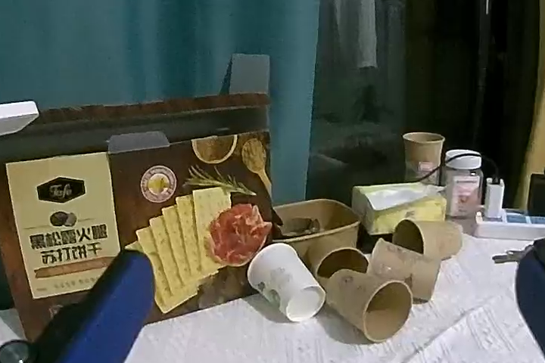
The longest visible dimension of the white cup at (277, 270) is 103 millimeters.
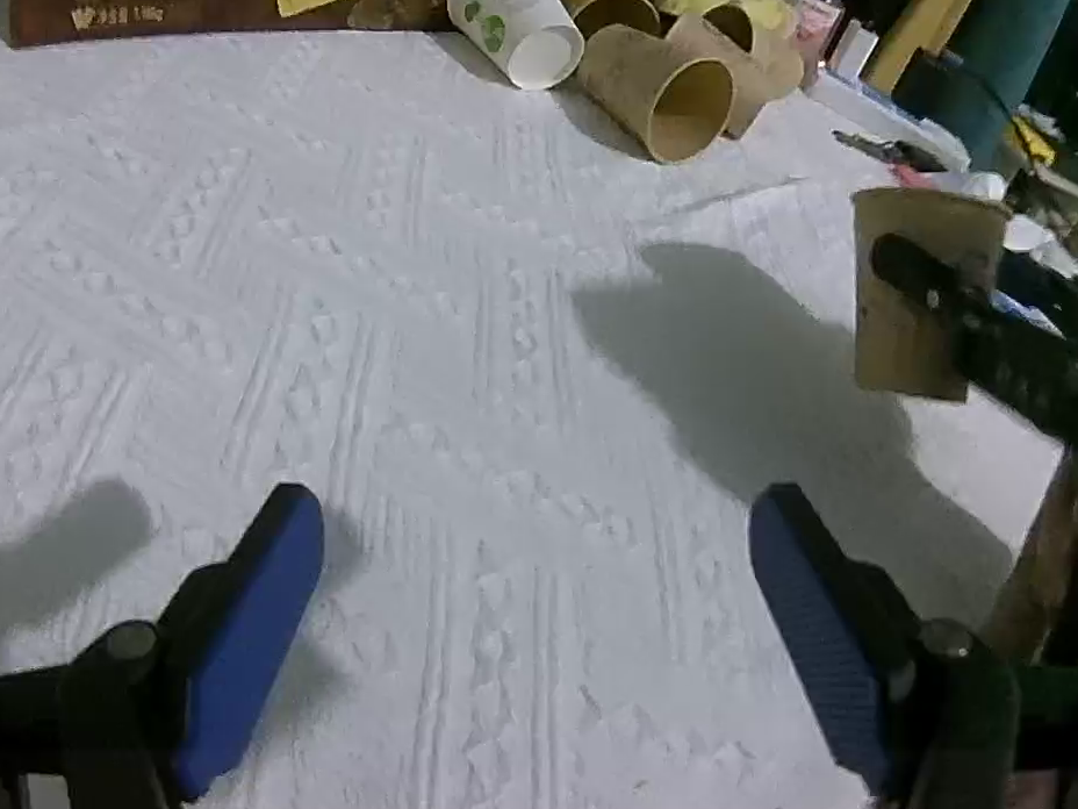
The longest visible dimension of the brown paper cup at (692, 102) is 101 millimeters.
